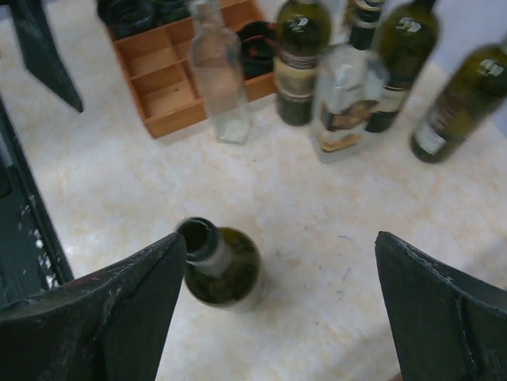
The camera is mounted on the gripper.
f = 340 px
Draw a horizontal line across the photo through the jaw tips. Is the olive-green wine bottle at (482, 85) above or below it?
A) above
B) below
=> A
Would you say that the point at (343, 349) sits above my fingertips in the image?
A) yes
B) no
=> B
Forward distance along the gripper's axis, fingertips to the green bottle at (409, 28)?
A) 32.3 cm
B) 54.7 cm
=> A
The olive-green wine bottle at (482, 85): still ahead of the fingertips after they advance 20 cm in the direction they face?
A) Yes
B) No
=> A
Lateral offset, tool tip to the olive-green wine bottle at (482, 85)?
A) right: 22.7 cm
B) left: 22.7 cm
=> A
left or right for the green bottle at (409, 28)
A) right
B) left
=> A
